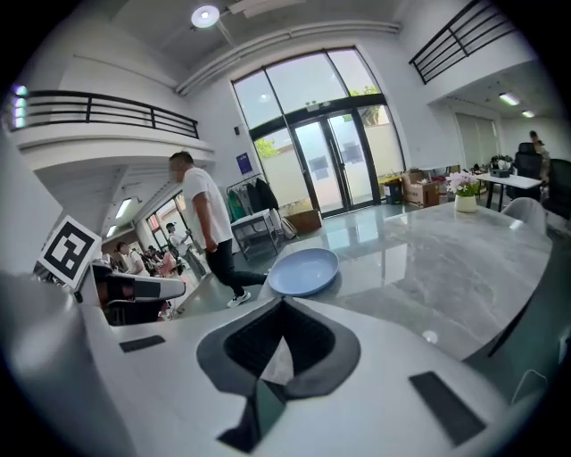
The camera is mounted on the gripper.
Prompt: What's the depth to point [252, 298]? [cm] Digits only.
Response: 147

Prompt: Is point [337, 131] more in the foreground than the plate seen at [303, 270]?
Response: no

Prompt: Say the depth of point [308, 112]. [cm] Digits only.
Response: 247

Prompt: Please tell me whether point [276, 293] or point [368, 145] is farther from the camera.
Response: point [368, 145]

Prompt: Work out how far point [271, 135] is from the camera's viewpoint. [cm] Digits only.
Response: 283

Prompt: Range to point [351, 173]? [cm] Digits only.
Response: 282

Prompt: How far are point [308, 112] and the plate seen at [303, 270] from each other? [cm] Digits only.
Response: 350

